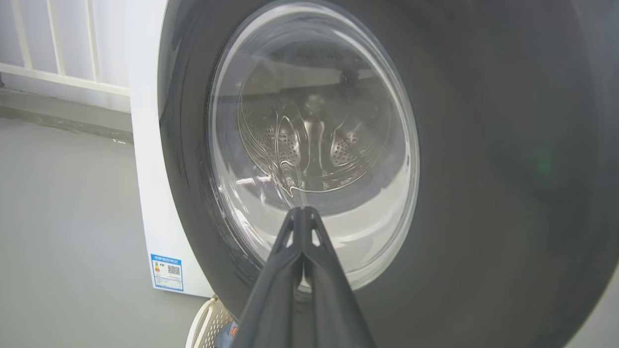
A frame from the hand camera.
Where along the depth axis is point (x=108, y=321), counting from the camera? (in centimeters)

48 centimeters

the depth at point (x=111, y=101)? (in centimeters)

132 centimeters

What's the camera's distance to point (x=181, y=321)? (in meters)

0.52 meters

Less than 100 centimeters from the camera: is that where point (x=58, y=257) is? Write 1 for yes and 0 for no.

1

